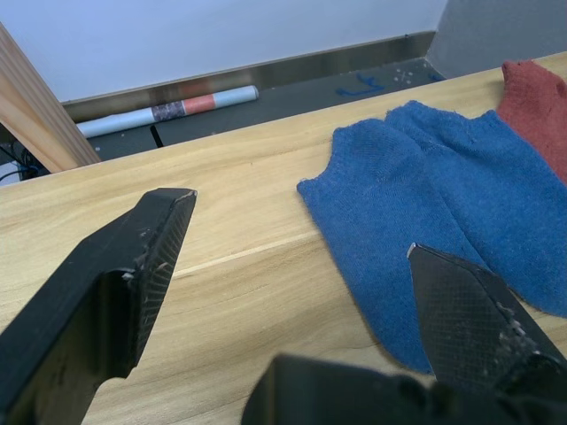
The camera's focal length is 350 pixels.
depth at the spot at pixel <260, 216> (inches) = 9.2
the spot at pixel <495, 310> z-depth (inches) = 2.7
farther from lens, the spot at pixel <120, 175> or the spot at pixel <124, 241> = spot at pixel <120, 175>
spatial distance the spot at pixel <260, 216> to the spot at pixel <124, 241> (inches) = 6.6
estimated depth of the spot at pixel <482, 118> (inches) = 9.5
distance from camera to the spot at pixel <350, 338> (inches) = 7.3
